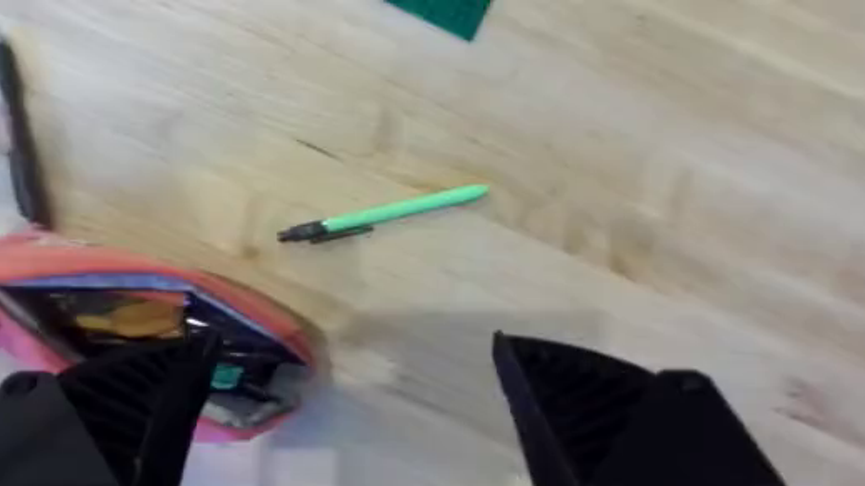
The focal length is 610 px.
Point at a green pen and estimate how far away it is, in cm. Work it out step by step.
Location: (384, 212)
Endpoints: (278, 240), (487, 191)
Size in pixels = √((487 − 278)² + (240 − 191)²) = 215 px
Actual size ≈ 14.6 cm
Distance from the camera = focal length × actual size ÷ size in pixels = 610 × 14.6 ÷ 215 = 41.4 cm
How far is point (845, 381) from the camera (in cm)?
41.3
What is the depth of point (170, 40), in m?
0.427
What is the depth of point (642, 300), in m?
0.417
